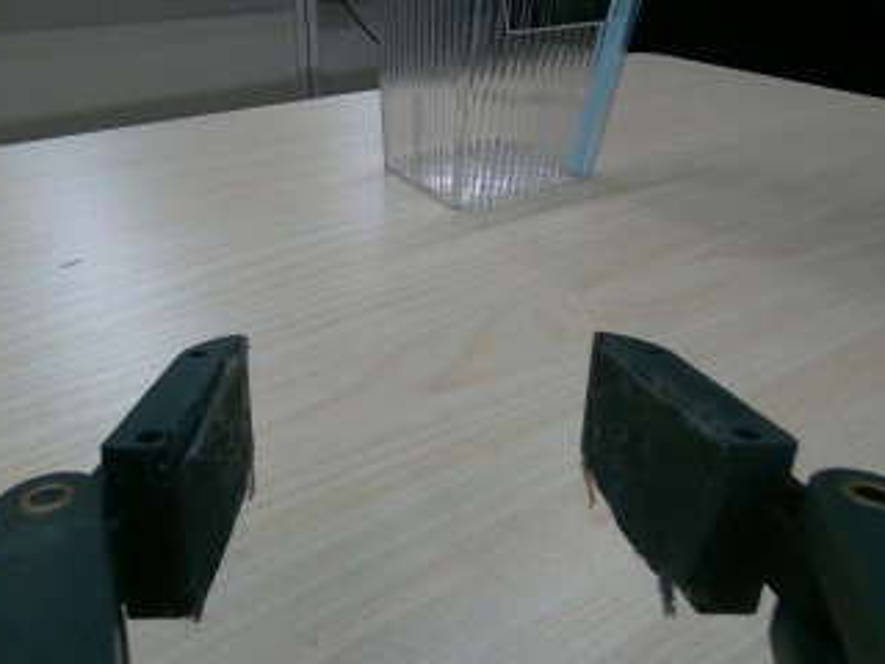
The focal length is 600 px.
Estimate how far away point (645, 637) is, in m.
0.130
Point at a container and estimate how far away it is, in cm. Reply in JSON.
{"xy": [501, 67], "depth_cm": 27.0}
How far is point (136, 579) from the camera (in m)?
0.070
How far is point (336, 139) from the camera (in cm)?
40.9
